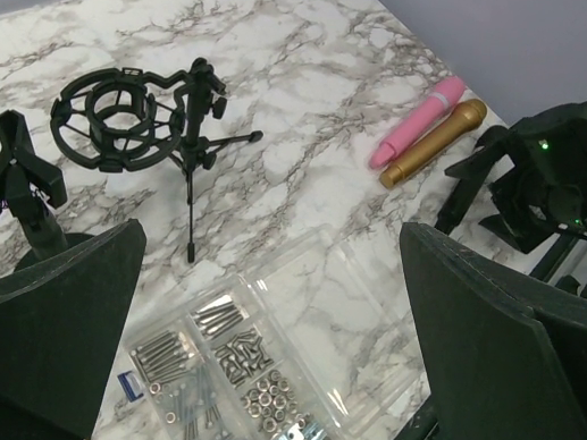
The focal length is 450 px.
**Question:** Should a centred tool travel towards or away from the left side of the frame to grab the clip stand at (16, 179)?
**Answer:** towards

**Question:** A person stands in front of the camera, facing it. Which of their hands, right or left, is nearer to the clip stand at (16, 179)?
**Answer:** right

